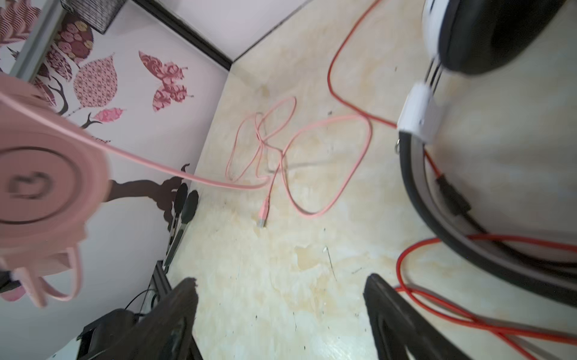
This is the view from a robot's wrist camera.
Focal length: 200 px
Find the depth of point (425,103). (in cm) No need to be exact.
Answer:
Its depth is about 15 centimeters.
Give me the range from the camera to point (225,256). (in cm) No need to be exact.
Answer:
Estimated at 39 centimeters.
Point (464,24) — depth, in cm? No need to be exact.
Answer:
It's about 13 centimeters away.
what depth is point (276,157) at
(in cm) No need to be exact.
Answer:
It's roughly 37 centimeters from the lens.
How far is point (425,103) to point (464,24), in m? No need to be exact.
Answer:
Just about 0.05 meters.
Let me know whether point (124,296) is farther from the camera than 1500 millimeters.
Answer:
No.
